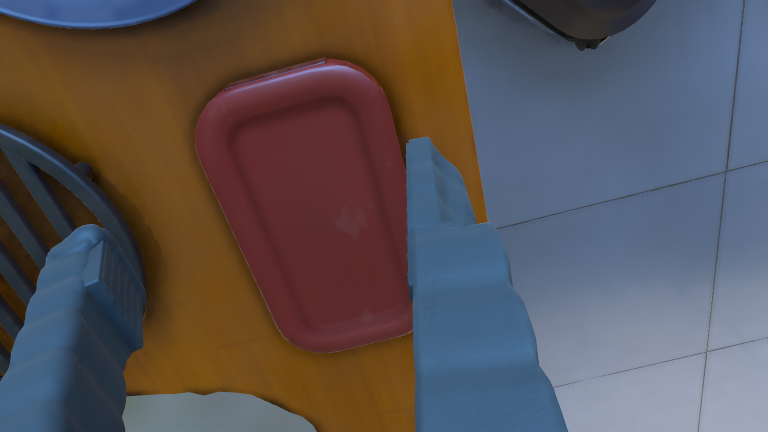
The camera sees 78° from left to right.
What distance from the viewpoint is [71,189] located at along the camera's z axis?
23.2cm

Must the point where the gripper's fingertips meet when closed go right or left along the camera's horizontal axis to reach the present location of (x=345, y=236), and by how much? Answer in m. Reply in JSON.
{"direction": "left", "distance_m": 0.033}

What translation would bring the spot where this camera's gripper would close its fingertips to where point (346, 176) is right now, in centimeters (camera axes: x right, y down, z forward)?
(-3.1, -0.6, 5.2)

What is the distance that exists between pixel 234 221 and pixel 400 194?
8.8 centimetres

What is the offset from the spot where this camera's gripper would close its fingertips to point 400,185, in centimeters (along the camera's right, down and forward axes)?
(-0.3, -0.2, 5.2)

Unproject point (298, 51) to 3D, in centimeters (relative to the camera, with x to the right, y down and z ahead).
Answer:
(-4.1, -7.9, 22.7)

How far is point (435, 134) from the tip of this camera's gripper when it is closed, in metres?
0.067

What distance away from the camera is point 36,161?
0.735 ft

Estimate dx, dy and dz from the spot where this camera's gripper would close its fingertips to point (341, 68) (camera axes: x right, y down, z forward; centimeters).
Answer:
(-3.1, -5.4, 2.4)

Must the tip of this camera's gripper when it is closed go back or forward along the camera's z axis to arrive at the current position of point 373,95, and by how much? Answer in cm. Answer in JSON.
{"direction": "forward", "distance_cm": 3.0}

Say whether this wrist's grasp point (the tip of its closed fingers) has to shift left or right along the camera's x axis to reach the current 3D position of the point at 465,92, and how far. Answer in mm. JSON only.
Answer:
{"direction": "right", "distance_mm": 30}

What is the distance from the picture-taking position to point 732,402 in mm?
1529

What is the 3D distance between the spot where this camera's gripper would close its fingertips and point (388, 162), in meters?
0.048

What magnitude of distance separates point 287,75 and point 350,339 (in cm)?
16.1

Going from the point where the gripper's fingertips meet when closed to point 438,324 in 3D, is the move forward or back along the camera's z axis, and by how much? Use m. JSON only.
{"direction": "back", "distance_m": 0.104}

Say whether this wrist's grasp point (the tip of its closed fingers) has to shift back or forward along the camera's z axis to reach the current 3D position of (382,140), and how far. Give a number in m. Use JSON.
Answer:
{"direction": "forward", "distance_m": 0.040}

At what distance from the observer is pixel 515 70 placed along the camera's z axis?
0.985 m

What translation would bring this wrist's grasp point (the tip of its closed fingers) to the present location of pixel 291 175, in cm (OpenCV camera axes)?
(-5.9, -0.7, 4.9)

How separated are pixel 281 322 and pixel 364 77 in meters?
0.151

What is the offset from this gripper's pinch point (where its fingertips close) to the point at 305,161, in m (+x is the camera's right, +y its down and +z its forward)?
(-0.052, -0.013, 0.046)
